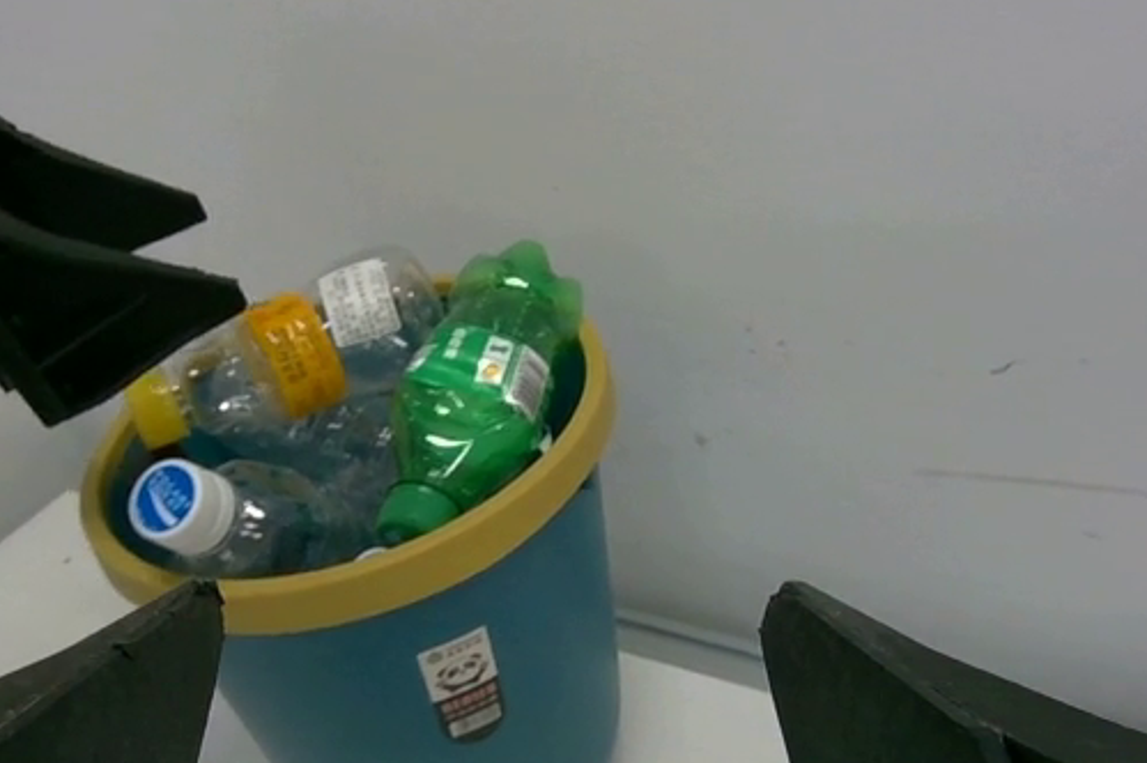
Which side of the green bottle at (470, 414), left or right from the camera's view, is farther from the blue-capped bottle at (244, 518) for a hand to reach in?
right

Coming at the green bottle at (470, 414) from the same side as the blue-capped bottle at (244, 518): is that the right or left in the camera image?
left

